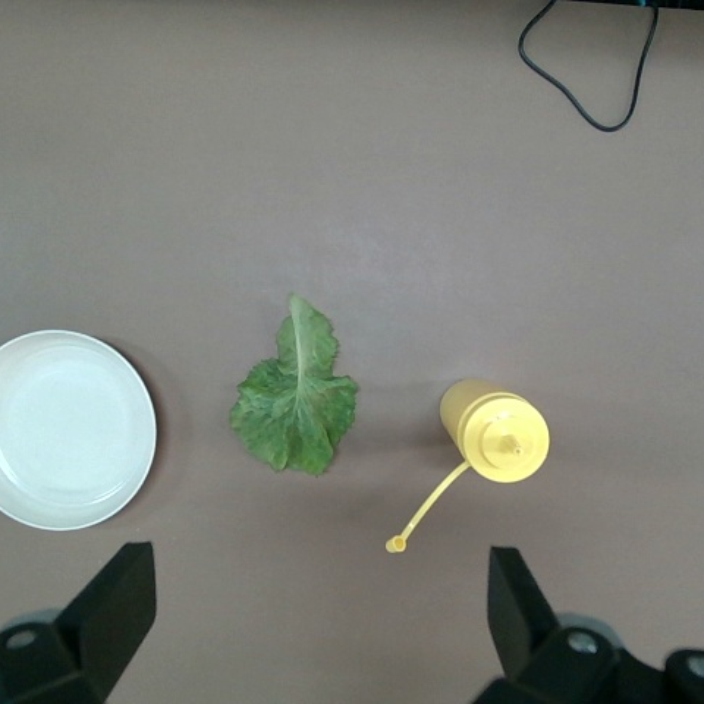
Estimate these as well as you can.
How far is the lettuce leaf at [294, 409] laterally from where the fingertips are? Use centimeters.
left 5.4 centimeters

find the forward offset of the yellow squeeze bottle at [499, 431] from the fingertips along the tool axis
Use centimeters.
22.9 centimeters

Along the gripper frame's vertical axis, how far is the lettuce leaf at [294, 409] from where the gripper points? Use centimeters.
down 4.0 centimeters

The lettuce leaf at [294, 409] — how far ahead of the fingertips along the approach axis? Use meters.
0.390 meters

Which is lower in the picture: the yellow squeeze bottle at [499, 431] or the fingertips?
the fingertips

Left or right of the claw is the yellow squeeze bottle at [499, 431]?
right

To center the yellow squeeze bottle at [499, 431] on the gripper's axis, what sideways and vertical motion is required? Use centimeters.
right 10.7 centimeters and down 2.1 centimeters

